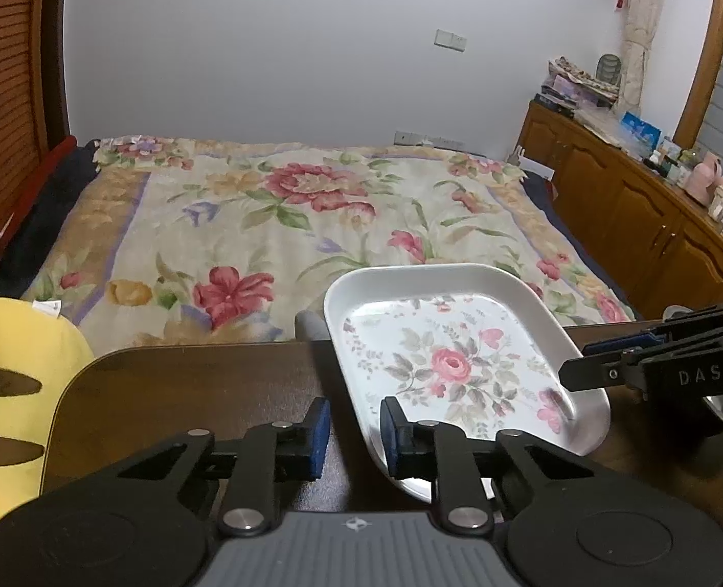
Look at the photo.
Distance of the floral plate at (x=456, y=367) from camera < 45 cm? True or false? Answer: true
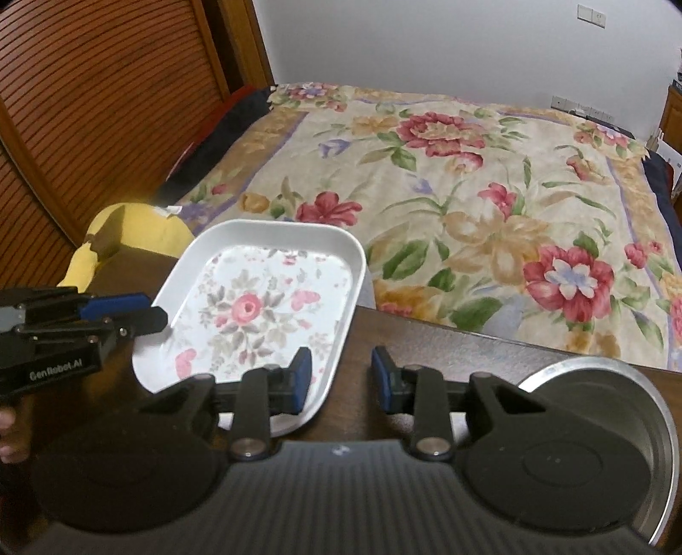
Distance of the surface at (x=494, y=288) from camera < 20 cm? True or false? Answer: false
